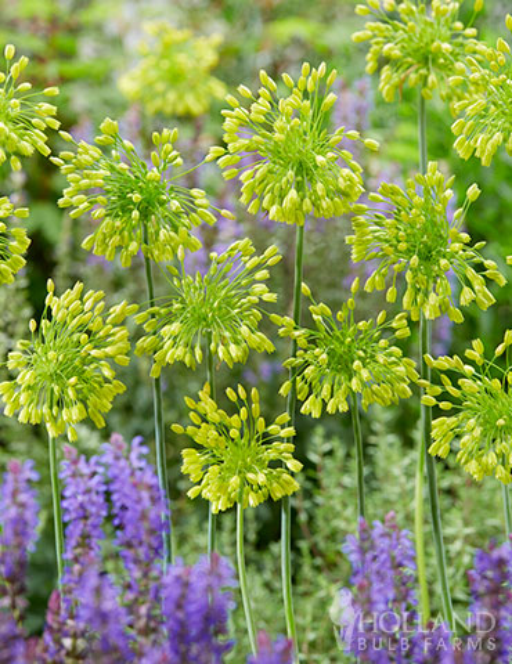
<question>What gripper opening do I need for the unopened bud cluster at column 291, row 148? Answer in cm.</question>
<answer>5.4 cm or so.</answer>
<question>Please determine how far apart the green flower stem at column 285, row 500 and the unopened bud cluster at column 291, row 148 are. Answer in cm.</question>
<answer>Roughly 12.3 cm in a straight line.</answer>
